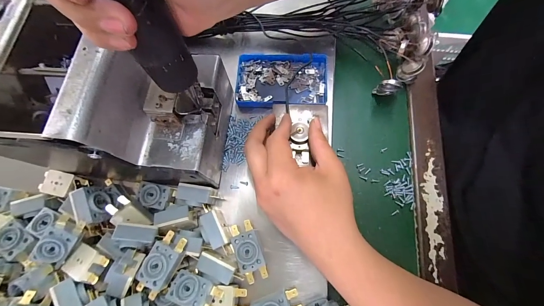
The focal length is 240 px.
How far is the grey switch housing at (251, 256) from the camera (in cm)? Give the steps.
Endpoints: (235, 224), (253, 283)
Actual span: about 6.4 cm
Span in pixels = sqrt((253 - 235)^2 + (283 - 224)^2) = 62 px
Depth = focal length * actual span / span in pixels = 240 * 6.4 / 62 = 24.8 cm
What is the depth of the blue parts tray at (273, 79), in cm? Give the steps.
Endpoints: (236, 82), (327, 82)
Actual span: about 11.7 cm
Span in pixels = 327 - 236 = 91 px
Depth = focal length * actual span / span in pixels = 240 * 11.7 / 91 = 30.9 cm
